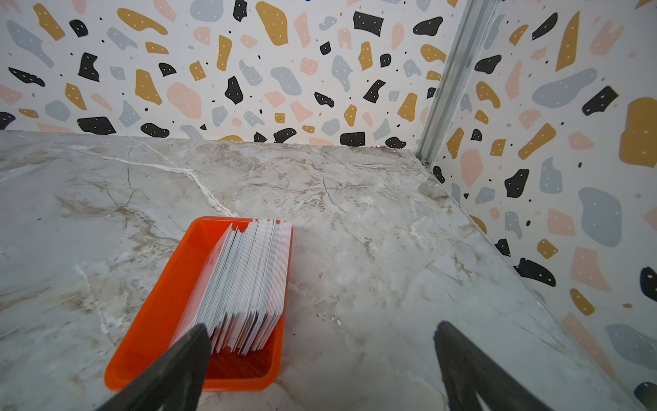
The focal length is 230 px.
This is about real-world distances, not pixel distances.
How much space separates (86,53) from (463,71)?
64.6cm

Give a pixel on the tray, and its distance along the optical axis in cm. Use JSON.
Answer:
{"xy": [160, 302], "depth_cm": 16.4}

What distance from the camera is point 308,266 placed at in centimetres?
24.2

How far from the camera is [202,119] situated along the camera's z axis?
1.479 ft

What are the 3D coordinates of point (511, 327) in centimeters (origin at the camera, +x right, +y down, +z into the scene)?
(17.4, 10.8, 21.4)

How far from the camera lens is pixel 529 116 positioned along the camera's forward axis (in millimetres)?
324

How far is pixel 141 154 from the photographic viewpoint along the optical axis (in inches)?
14.93

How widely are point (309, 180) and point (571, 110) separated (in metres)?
0.342

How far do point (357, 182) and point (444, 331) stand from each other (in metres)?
0.302

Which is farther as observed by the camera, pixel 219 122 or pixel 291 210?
pixel 219 122

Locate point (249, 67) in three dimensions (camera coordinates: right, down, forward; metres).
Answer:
(-0.133, -0.227, 0.411)

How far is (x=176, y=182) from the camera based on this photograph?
1.086ft

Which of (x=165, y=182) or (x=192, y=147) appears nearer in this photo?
(x=165, y=182)

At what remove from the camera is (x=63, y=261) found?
21.9 cm

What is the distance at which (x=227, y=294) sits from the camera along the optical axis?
156mm

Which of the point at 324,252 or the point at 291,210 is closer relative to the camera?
the point at 324,252

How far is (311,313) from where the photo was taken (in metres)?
0.205

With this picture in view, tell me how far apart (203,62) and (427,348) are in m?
0.498
